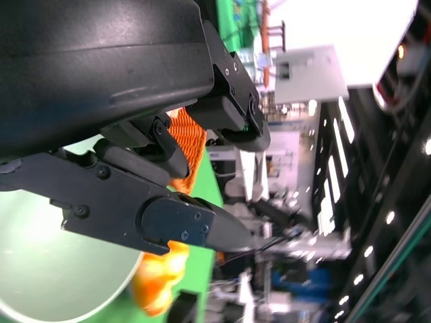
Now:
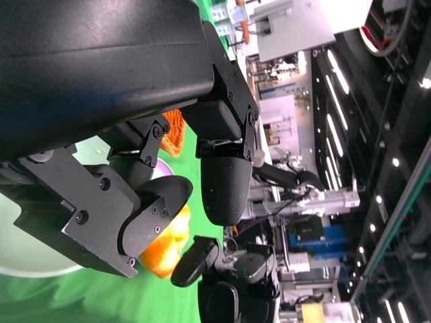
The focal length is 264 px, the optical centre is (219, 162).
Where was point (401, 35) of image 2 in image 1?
[411, 97]
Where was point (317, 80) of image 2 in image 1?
[324, 122]
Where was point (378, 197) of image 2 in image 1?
[367, 249]
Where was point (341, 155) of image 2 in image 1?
[337, 199]
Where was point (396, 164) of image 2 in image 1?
[391, 219]
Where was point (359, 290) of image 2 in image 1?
out of view
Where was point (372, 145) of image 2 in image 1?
[369, 195]
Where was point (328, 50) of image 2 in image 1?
[340, 99]
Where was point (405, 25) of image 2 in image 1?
[415, 88]
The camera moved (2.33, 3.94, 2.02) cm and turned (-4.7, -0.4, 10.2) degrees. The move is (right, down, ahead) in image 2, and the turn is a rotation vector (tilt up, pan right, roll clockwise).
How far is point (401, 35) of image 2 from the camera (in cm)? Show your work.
In image 1: (411, 97)
Lens distortion: small
With the camera's turn undone = (411, 97) rotated by (4.7, 0.4, -10.2) degrees = (403, 39)
Parallax in y = 39 - 35 = 4 px, too small to triangulate
Depth ≈ 391.8 cm
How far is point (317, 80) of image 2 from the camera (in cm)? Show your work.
In image 1: (324, 122)
Lens distortion: small
With the camera's turn undone = (324, 122) rotated by (4.7, 0.4, -10.2) degrees = (317, 81)
Parallax in y = 81 - 80 = 1 px, too small to triangulate
Depth ≈ 534.9 cm
